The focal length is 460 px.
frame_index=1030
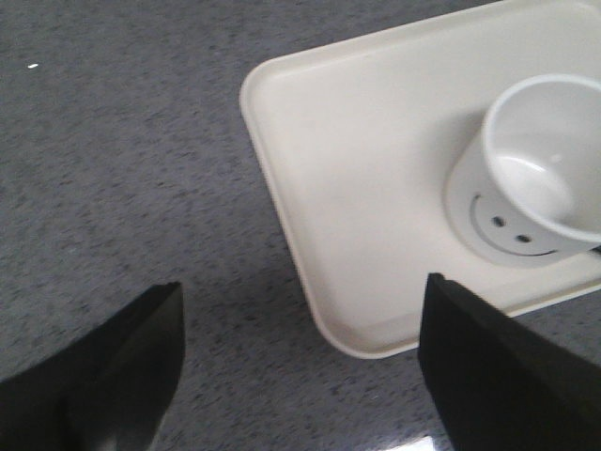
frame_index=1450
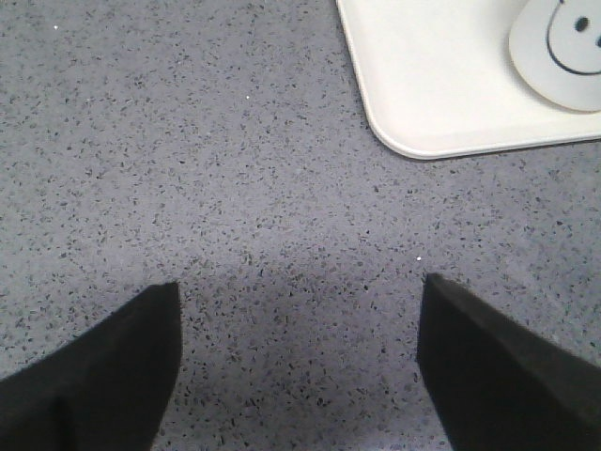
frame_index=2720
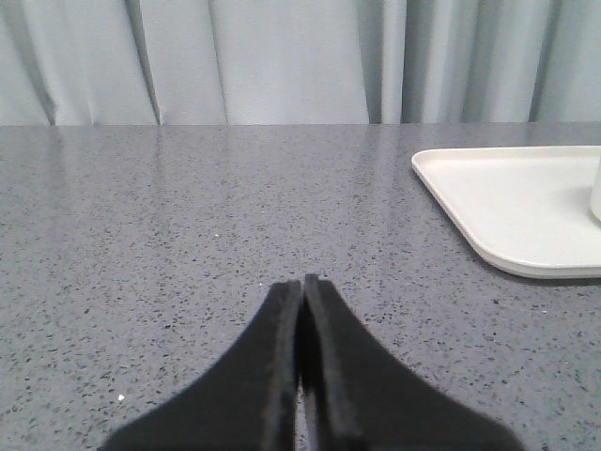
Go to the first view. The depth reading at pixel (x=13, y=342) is 282 mm.
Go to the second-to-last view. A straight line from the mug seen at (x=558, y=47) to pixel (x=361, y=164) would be 135 mm long.
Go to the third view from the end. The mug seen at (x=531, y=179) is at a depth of 318 mm.
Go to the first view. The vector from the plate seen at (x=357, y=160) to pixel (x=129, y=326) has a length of 249 mm.
